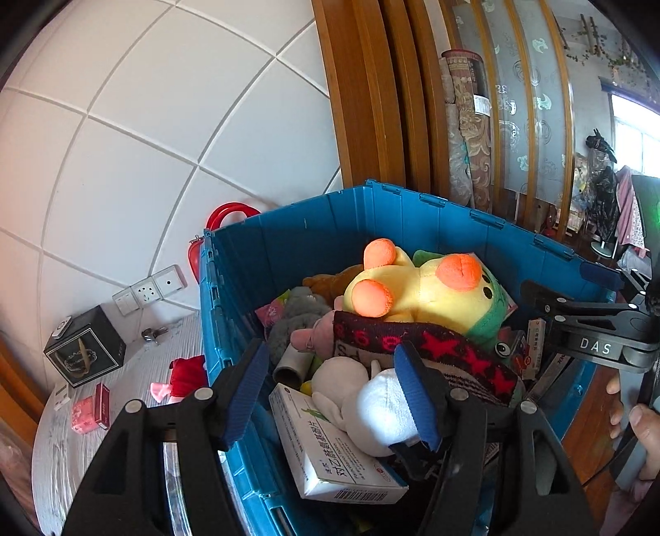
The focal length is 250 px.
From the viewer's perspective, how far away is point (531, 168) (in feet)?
2.857

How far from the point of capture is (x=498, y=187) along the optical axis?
1.098 metres

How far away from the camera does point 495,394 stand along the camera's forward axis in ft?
0.540

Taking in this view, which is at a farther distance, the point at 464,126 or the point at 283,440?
the point at 464,126

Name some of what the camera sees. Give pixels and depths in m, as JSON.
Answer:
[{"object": "white plush", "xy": [371, 408], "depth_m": 0.135}]

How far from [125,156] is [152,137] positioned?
90mm

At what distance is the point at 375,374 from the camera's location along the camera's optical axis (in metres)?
0.203

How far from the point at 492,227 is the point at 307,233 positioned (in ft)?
1.255

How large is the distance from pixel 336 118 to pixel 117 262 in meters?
0.789

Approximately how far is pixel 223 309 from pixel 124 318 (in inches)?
26.77

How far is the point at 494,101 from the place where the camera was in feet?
2.714

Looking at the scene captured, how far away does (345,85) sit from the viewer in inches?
23.25

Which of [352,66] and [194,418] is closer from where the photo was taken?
[194,418]

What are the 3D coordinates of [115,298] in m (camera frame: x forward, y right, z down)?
(0.580, -0.659, 0.060)

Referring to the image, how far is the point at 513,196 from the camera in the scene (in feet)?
3.686

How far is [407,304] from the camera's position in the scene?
229mm

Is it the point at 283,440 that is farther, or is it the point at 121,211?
the point at 121,211

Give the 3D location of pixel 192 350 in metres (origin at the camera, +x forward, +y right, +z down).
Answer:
(0.605, -0.369, 0.195)
